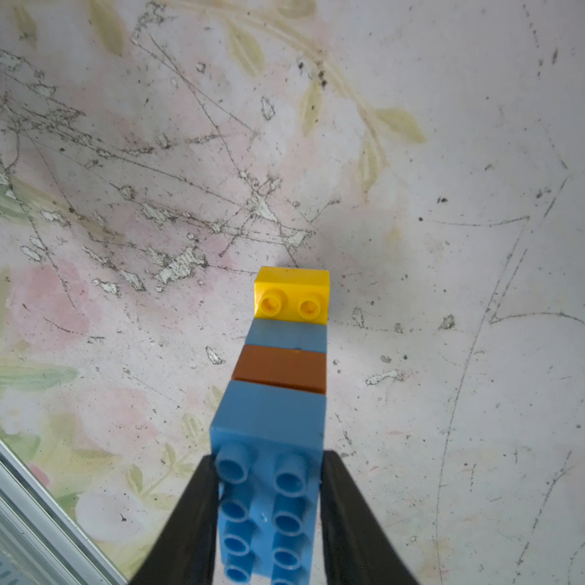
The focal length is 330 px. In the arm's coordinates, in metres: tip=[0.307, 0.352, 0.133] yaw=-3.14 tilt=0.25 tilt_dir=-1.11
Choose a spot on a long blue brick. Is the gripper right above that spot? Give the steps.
Long blue brick: at (268, 421)
Going straight down, the gripper lands at: (267, 474)
Offset right in the image ≈ 0.000 m
Offset up in the image ≈ 0.017 m
Image right, in the arm's axes = (cos(yaw), sin(yaw)) = (cos(-3.14), sin(-3.14)) = (-1.000, -0.002)
Image up, in the arm's axes = (-sin(yaw), cos(yaw)) = (0.002, -1.000)
Move = offset right × image right + offset up × image up = 0.000 × (-1.000, -0.002) + 0.017 × (0.002, -1.000) = (0.000, -0.017) m
Goal = tip + move = (0.307, 0.352) + (0.000, -0.017) = (0.307, 0.335) m
Distance to move = √(0.000² + (-0.017)²) = 0.017 m
Lined up (within 0.02 m)? 0.017 < 0.02, so yes
